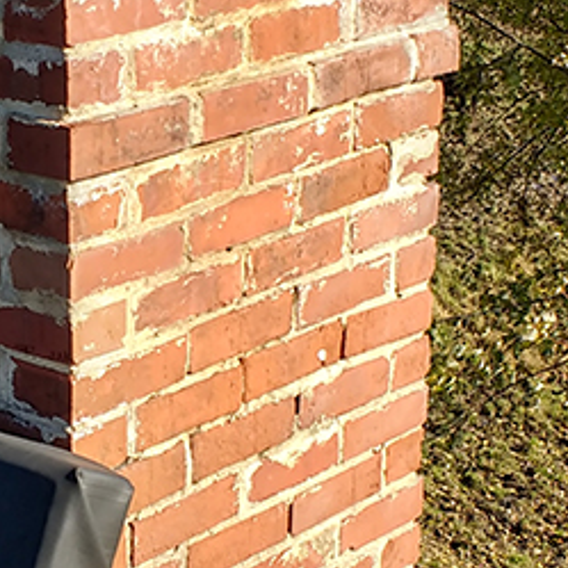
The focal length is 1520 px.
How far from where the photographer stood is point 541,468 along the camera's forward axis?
17.0 metres

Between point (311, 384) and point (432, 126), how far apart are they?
1.70 ft

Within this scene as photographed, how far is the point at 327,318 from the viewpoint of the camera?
102 inches

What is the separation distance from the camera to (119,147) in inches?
82.9

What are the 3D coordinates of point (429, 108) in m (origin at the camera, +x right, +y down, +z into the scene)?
(0.26, -0.31, 2.71)

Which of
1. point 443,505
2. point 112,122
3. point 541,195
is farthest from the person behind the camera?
point 541,195

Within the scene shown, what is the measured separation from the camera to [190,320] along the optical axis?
2.31m

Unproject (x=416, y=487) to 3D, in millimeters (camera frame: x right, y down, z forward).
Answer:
(244, 378, 2929)

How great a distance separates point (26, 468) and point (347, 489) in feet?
2.71

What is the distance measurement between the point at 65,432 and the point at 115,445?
0.10 meters

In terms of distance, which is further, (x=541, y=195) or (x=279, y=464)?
(x=541, y=195)

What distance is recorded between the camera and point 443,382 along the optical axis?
32.9ft

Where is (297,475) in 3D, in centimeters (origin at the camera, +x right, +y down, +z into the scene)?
(2, 32, 259)

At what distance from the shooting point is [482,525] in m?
15.7

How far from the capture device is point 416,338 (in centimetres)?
281

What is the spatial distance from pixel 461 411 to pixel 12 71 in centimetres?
931

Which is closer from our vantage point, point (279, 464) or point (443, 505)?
point (279, 464)

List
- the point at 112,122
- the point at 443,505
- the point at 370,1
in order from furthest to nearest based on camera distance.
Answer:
the point at 443,505, the point at 370,1, the point at 112,122

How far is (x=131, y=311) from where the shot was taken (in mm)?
2205

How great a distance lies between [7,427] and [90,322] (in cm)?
22

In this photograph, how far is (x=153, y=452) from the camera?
230cm

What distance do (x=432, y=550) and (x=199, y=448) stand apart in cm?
1306
